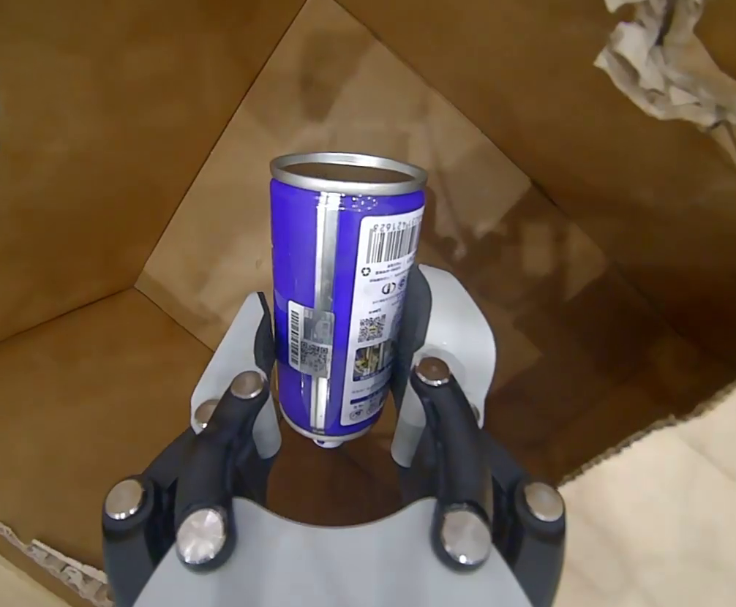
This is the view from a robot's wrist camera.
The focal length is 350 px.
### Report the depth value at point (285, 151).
21.2 cm

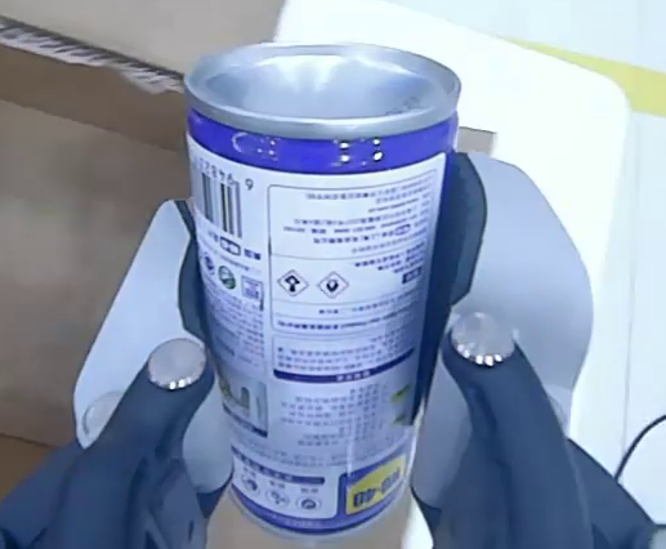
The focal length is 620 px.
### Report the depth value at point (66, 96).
37.8 cm

